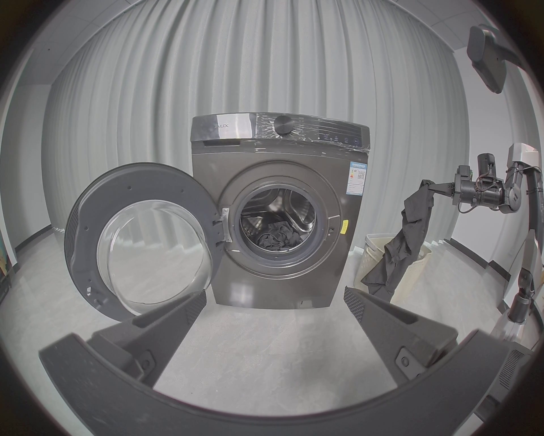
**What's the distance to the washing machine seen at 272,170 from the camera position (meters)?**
0.457 m

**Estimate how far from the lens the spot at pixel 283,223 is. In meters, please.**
0.714 m

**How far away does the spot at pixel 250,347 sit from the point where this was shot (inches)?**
19.4 in

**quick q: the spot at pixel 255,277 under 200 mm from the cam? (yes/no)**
no

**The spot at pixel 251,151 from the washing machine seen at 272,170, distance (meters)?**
0.090 m

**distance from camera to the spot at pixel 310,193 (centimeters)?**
47.7 cm

